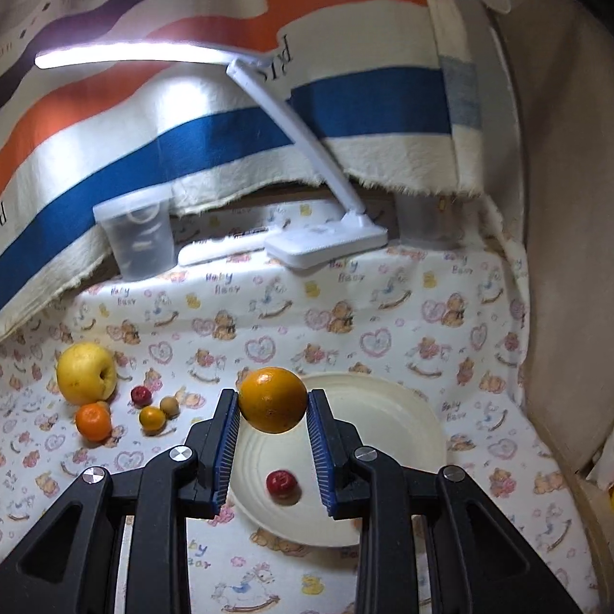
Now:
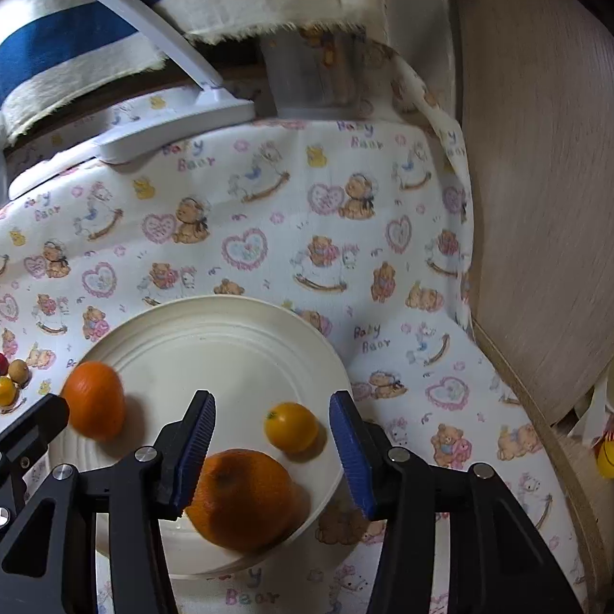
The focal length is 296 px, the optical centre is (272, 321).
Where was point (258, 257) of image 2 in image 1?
[384, 348]
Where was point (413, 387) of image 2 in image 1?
[479, 445]
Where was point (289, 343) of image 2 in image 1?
[403, 410]
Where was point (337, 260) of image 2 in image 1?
[437, 355]
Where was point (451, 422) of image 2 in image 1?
[503, 467]
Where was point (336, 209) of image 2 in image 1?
[439, 318]
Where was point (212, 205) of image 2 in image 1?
[358, 309]
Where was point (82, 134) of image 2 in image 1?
[238, 222]
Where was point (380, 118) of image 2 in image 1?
[470, 244]
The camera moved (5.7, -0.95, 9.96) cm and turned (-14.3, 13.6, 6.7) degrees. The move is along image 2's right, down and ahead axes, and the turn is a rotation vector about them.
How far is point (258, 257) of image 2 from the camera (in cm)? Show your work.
In image 1: (384, 348)
Lens distortion: too large to triangulate
Depth by eye ≈ 23.1 cm
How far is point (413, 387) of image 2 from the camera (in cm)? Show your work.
In image 1: (479, 445)
Lens distortion: too large to triangulate
Depth by eye ≈ 19.6 cm
